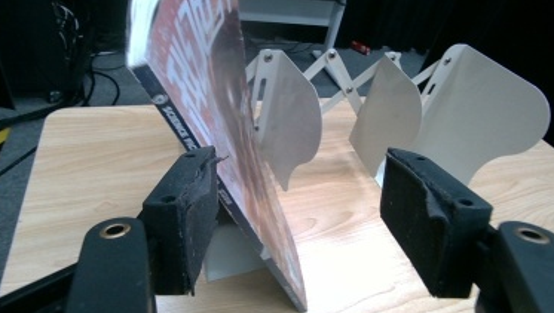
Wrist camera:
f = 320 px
Q: Distance of pixel (x=36, y=208) from camera < 40 cm? Answer yes or no.
A: Yes.
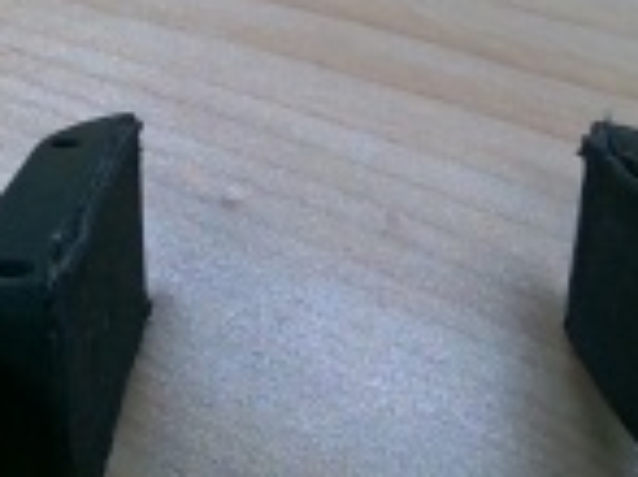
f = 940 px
Q: Distance of pixel (x=80, y=275) from camera < 5.6 cm? Answer yes or no.
A: No.
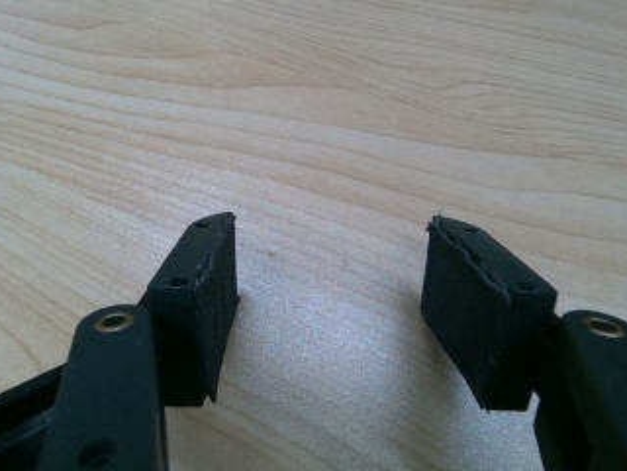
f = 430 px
Q: Distance of pixel (x=435, y=332) from camera < 6 cm? Answer yes or no.
A: No.
